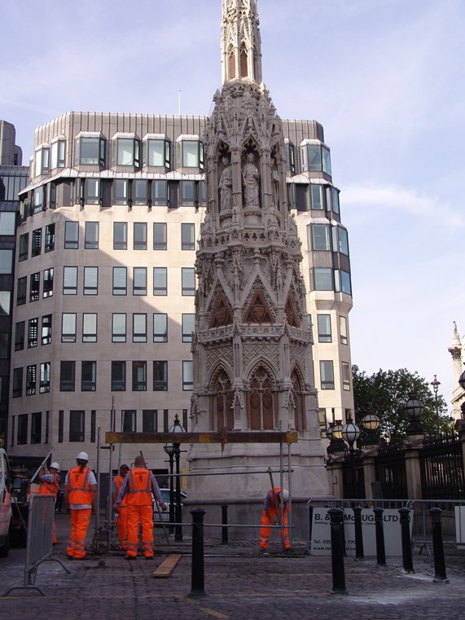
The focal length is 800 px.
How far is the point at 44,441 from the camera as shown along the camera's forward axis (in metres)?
53.8

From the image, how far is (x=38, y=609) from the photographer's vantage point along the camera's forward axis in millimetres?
8664

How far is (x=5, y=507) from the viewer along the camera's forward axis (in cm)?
1502

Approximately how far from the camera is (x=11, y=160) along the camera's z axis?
235ft

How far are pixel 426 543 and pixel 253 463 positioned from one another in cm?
746

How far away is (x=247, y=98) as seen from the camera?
26.6 metres

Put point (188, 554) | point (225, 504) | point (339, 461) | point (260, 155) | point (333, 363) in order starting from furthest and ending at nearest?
point (333, 363), point (339, 461), point (260, 155), point (225, 504), point (188, 554)

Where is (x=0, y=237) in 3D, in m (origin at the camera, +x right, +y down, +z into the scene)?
(-18.20, -5.68, 62.59)

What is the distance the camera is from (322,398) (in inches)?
2187

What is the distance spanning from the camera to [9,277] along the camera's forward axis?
2423 inches

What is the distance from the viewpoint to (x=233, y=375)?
77.7ft

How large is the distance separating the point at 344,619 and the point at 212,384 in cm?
1657

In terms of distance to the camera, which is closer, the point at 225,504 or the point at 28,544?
the point at 28,544

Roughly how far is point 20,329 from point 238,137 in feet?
122

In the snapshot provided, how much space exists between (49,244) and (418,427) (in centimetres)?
4146

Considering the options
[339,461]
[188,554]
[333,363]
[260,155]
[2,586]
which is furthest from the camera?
[333,363]

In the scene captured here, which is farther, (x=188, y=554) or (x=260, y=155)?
(x=260, y=155)

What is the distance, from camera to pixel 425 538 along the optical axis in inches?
650

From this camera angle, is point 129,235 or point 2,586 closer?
point 2,586

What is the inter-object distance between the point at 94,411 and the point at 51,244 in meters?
13.0

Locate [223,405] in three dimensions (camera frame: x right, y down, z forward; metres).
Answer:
(-0.27, 2.88, 24.14)

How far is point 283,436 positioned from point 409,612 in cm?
836

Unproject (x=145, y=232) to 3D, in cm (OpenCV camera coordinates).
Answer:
(-635, -563, 5819)
